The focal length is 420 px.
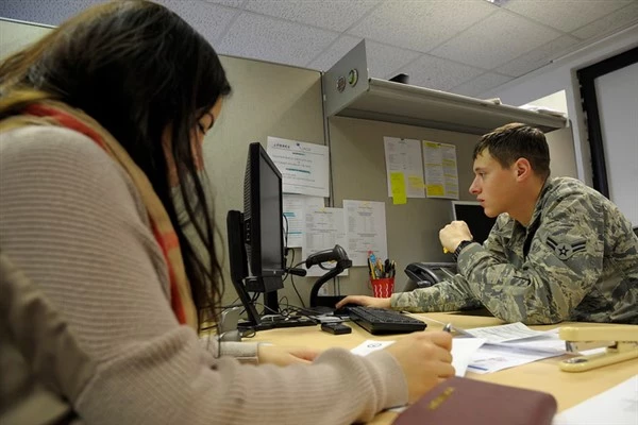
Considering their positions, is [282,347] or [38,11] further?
[38,11]

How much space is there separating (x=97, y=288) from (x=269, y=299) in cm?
108

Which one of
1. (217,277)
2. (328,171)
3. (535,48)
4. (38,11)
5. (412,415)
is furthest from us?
(535,48)

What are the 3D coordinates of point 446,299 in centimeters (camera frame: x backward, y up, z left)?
(-138, -28, -41)

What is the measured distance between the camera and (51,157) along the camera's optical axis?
318mm

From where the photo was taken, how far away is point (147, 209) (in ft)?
1.32

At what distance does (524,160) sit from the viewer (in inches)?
54.0

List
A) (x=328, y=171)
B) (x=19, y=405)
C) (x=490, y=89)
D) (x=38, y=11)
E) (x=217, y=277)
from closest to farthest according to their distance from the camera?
(x=19, y=405), (x=217, y=277), (x=328, y=171), (x=38, y=11), (x=490, y=89)

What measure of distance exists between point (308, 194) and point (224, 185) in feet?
1.02

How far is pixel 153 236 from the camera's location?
0.38m

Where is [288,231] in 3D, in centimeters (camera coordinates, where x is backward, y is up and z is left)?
(-153, -7, 11)

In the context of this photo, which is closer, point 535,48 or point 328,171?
point 328,171

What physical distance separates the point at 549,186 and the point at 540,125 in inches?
36.8

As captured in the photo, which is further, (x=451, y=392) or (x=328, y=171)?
(x=328, y=171)

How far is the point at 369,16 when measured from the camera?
263 cm

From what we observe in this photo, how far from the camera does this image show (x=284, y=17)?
2588mm

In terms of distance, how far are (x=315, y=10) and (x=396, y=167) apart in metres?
1.30

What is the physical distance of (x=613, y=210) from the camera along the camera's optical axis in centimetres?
117

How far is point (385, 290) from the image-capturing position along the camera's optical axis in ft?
5.26

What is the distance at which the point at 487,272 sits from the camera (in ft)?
3.66

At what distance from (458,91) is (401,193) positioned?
8.32 ft

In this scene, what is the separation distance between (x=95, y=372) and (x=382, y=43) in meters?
3.03

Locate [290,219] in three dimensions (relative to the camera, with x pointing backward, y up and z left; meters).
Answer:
(-1.54, -0.03, 0.10)
